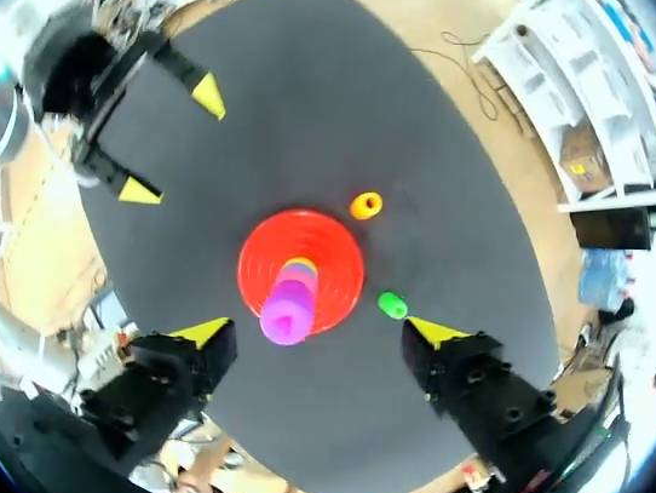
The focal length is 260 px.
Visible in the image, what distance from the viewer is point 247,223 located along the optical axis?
346mm

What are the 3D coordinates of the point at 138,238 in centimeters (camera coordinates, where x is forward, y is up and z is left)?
(33.6, 0.9, 31.0)

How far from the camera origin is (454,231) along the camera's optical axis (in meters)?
0.362

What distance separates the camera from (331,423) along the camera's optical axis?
1.222ft

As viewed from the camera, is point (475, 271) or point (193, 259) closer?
point (193, 259)

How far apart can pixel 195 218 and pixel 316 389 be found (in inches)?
12.73

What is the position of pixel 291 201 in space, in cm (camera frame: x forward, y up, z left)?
(34.7, 6.2, 5.1)

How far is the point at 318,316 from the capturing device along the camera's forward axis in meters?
0.335

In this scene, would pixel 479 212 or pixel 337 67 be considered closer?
pixel 337 67

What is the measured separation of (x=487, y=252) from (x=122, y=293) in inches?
24.80

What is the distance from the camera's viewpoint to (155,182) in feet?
1.090

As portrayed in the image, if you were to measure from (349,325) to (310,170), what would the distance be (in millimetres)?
229

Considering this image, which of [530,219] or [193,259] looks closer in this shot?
[193,259]

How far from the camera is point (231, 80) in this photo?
327 millimetres

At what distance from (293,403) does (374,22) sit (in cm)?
68.7

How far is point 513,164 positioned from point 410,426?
4.619 ft

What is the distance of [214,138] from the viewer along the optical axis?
1.096 ft

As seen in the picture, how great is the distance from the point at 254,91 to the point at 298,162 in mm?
142

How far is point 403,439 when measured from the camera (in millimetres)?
383

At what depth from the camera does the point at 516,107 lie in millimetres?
1029

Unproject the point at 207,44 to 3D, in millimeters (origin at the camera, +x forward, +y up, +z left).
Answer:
(317, 363, 221)
